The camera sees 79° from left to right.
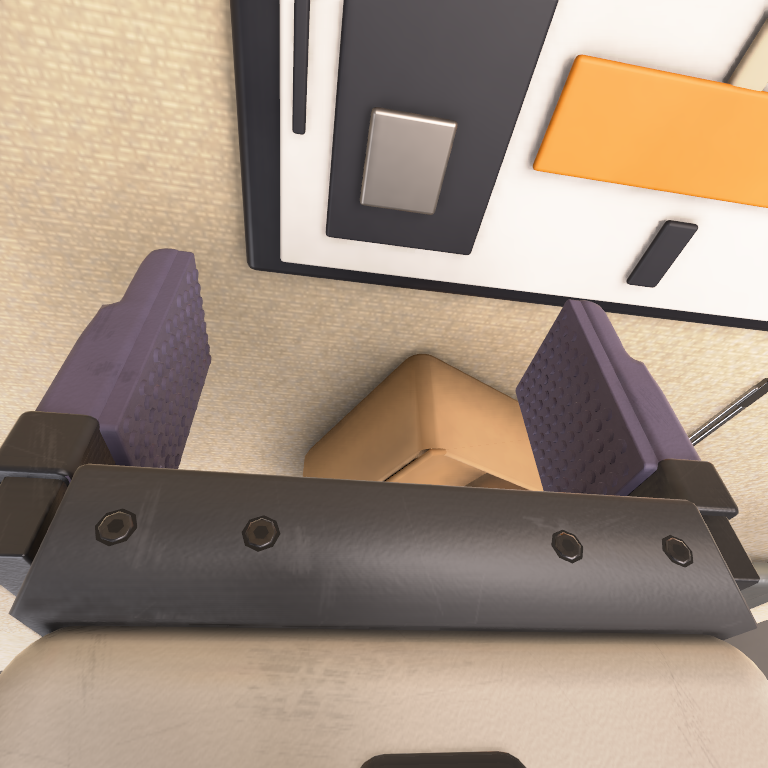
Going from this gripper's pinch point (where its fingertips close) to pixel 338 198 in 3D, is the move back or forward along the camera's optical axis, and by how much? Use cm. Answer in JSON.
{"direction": "forward", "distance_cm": 2.7}

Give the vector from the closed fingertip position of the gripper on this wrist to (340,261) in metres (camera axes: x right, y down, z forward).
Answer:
(-0.016, -0.032, 0.049)

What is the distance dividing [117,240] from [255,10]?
0.101 meters

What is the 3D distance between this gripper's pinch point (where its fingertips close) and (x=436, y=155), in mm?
60

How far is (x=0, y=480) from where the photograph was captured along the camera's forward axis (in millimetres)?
68

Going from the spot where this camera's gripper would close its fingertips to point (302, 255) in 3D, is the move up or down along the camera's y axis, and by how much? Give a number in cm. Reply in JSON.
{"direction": "up", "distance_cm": 3.4}

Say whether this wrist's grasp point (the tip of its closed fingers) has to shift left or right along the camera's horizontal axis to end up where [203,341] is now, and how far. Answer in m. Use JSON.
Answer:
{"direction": "left", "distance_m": 0.047}

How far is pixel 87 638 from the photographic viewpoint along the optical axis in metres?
0.051

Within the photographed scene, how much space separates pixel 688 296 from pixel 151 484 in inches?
8.46

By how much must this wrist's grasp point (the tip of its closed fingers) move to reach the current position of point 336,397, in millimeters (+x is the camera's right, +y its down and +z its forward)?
(-25, 22, 127)

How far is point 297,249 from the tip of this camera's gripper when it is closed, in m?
0.065

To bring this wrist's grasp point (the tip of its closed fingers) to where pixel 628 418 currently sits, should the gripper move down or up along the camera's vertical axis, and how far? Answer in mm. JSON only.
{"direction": "down", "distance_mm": 22}

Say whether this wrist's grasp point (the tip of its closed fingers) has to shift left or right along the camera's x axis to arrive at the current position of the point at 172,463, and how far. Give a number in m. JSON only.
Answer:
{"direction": "left", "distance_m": 0.048}

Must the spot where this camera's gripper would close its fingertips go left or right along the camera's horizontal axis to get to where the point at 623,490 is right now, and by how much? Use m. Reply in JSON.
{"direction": "right", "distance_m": 0.051}

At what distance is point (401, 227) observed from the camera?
0.166 metres

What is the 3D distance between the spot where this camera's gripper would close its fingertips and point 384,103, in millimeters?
68

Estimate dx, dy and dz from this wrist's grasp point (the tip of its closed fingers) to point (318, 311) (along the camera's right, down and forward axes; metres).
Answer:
(-0.029, -0.018, 0.081)

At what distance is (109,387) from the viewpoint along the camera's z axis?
79 mm

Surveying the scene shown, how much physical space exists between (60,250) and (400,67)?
149 millimetres

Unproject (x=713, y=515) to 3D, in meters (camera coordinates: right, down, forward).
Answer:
(0.060, 0.024, 0.084)
